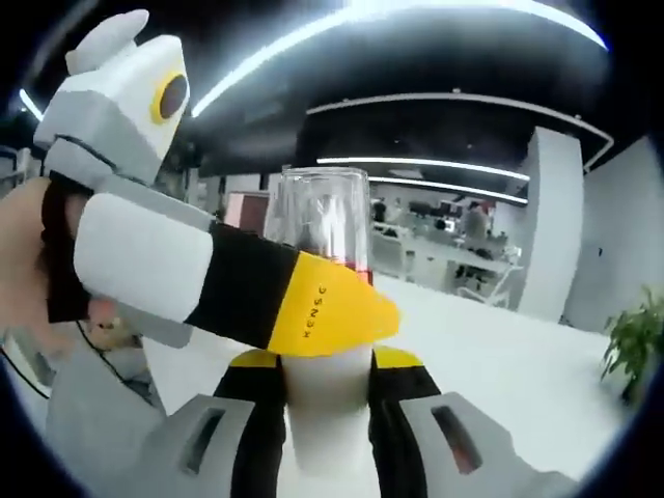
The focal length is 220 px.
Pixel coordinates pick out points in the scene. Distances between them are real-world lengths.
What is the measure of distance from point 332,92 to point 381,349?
135.68 inches

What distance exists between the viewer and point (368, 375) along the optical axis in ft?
0.267

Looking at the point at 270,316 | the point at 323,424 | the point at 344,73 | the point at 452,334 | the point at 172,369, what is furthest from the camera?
the point at 344,73

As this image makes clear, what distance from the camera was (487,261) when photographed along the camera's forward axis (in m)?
2.223

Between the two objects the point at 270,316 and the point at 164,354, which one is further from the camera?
the point at 164,354

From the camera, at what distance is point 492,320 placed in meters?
0.713

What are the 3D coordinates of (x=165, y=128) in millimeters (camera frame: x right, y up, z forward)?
(-83, 62, 76)

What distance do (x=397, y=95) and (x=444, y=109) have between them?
79.0 centimetres

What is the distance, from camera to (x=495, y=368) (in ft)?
1.360

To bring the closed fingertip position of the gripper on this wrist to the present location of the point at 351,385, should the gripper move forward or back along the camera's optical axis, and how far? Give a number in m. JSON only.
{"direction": "back", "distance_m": 0.052}

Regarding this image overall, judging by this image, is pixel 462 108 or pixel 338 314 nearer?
pixel 338 314

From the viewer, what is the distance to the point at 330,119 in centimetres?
356.5

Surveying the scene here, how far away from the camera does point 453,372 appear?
43.0 centimetres

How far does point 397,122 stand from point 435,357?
3.729 meters

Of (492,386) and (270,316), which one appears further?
(492,386)

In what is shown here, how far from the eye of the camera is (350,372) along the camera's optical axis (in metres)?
0.076

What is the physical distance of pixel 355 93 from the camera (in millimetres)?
2543

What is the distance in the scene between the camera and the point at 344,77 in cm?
225.9

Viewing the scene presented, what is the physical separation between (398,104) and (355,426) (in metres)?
3.679

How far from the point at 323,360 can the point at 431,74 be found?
10.008 feet

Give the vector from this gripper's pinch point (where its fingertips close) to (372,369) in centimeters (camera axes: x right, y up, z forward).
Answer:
(0.8, 0.3, -4.3)

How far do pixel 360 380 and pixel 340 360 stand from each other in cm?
1.5

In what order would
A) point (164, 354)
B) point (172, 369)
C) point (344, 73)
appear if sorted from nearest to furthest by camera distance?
point (172, 369) → point (164, 354) → point (344, 73)

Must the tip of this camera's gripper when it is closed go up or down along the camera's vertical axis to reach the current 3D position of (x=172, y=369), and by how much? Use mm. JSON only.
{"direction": "down", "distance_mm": 207}

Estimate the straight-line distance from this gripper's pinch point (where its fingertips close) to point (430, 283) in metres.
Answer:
2.398

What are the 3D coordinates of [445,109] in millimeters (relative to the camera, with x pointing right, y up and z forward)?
(1749, 2100, 2436)

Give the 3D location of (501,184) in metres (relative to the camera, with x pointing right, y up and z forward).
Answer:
(3.673, 1.403, 3.433)
